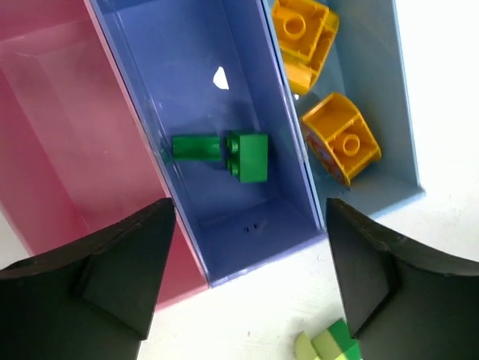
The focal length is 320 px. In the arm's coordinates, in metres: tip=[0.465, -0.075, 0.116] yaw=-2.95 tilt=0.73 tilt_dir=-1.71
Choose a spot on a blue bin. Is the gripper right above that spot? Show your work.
Blue bin: at (190, 40)
Going straight down, the gripper lands at: (218, 168)
Gap right in the picture ≈ -0.016 m
Gap up in the picture ≈ 0.089 m
Picture right, in the arm's axes = (cos(yaw), sin(yaw)) = (cos(-2.95), sin(-2.95)) = (-0.982, -0.190)
Picture up, in the arm's axes = (-sin(yaw), cos(yaw)) = (0.190, -0.982)
Move = gap right * picture right + gap up * picture up = -0.016 * (-0.982, -0.190) + 0.089 * (0.190, -0.982) = (0.033, -0.084) m
Goal = tip + move = (0.465, -0.075) + (0.033, -0.084) = (0.498, -0.159) m
Distance to move = sqrt(0.033^2 + (-0.084)^2) = 0.090 m
Lined up (within 0.02 m)? 0.090 >= 0.02, so no
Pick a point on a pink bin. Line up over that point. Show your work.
Pink bin: at (79, 170)
Going straight down, the gripper lands at: (218, 168)
Gap right in the picture ≈ -0.094 m
Gap up in the picture ≈ 0.005 m
Picture right, in the arm's axes = (cos(yaw), sin(yaw)) = (cos(-2.95), sin(-2.95)) = (-0.982, -0.190)
Picture up, in the arm's axes = (-sin(yaw), cos(yaw)) = (0.190, -0.982)
Move = gap right * picture right + gap up * picture up = -0.094 * (-0.982, -0.190) + 0.005 * (0.190, -0.982) = (0.093, 0.013) m
Goal = tip + move = (0.465, -0.075) + (0.093, 0.013) = (0.558, -0.062) m
Distance to move = sqrt(0.093^2 + 0.013^2) = 0.094 m
Lined up before moving (within 0.02 m)? 0.094 >= 0.02, so no
